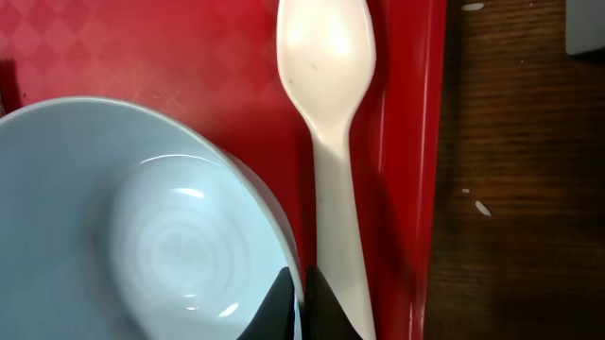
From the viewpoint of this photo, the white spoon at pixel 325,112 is ten centimetres away.
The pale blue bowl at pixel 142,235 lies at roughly thirteen centimetres from the camera.
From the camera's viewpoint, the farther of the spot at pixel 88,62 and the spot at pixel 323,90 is the spot at pixel 88,62.
